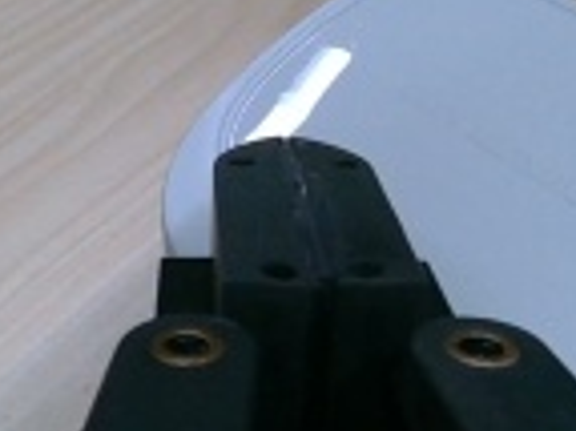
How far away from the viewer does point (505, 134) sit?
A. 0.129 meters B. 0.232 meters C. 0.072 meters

A.

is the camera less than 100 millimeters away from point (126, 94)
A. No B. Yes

A.

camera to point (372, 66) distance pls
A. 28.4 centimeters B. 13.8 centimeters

B.

